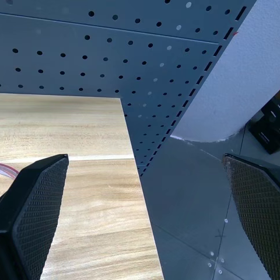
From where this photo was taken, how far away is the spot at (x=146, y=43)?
Somewhere near 27.5 centimeters.
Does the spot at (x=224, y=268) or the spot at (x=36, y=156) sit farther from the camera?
The spot at (x=224, y=268) lies farther out.
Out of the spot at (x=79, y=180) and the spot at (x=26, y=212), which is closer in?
The spot at (x=26, y=212) is closer.
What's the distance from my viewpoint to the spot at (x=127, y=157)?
Maybe 27.1 centimeters.
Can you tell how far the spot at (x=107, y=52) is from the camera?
Close to 27.2 centimeters.
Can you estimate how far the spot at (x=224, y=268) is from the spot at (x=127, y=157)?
Close to 85.8 centimeters.
